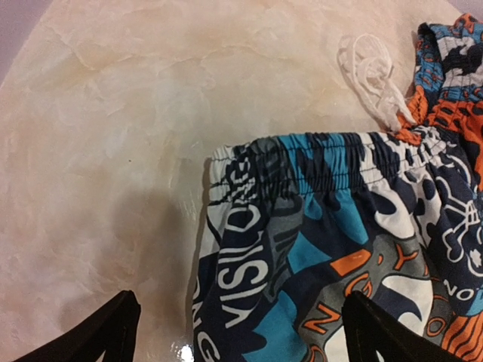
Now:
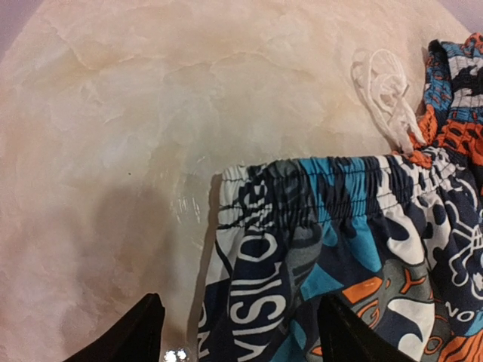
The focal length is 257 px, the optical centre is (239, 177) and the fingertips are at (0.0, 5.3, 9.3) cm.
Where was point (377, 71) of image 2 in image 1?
[363, 55]
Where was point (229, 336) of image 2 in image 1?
[218, 302]
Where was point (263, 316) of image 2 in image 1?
[246, 280]
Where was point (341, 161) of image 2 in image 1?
[319, 137]
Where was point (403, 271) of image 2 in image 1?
[395, 247]
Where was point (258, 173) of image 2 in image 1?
[242, 152]
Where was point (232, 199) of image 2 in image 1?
[220, 177]
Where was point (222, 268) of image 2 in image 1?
[213, 241]
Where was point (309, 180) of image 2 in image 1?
[288, 154]
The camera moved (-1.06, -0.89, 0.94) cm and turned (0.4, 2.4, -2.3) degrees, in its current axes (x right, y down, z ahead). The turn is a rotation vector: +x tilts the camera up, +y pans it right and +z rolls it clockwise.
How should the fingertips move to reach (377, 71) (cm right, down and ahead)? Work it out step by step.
Match in image 1: (363, 55)
Lens distortion: noticeable, but triangulation still works here
With the camera's turn undone = (363, 55) rotated by (-0.4, -2.4, 2.3) degrees = (354, 64)
Disparity in x = 354 - 377 = -23 px
Pixels from centre = 354 - 239 = 115 px
Depth = (focal length * move right - pixels from centre * move ahead) / disparity = (257 * (-1.06) - 115 * 0.94) / (-23) = (-272.42 - 108.1) / (-23) = -380.52 / (-23) = 16.5 cm
Right of the camera ≈ 10.5 cm
Down from the camera ≈ -8.1 cm
From the fingertips = (right, down, depth) - fingertips = (10.5, -8.1, 16.5) - (0.0, 5.3, 9.3) = (10.5, -13.4, 7.2) cm
Between the fingers? no
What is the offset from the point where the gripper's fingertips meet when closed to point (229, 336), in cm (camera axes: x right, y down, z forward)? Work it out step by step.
Match in image 1: (218, 302)
Lens distortion: too large to triangulate
Depth by eye ≈ 8.1 cm
Right of the camera ≈ -0.4 cm
Down from the camera ≈ 5.8 cm
From the fingertips = (right, down, depth) - fingertips = (-0.4, 5.8, 8.1) - (0.0, 5.3, 9.3) = (-0.4, 0.5, -1.2) cm
Between the fingers? yes
